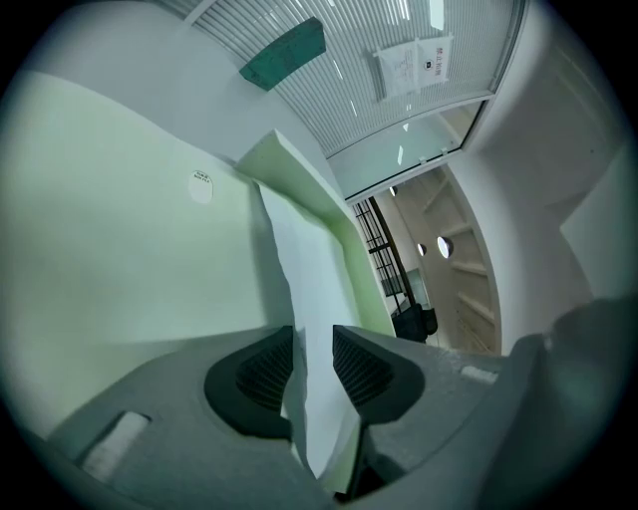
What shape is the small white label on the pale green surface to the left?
It is roughly oval.
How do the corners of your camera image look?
Dark, with black vignetting.
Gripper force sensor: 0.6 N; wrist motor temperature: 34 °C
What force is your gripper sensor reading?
My gripper force sensor reads 0.6 N.
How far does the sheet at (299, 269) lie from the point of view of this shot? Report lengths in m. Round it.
approximately 0.16 metres
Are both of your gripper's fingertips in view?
Yes, both are.
